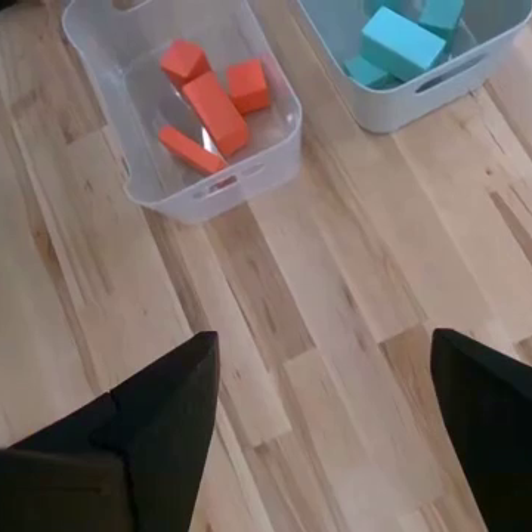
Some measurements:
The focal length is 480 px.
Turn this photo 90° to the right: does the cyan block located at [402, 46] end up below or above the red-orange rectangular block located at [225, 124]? Below.
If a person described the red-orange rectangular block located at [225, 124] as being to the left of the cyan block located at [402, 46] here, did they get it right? Yes.
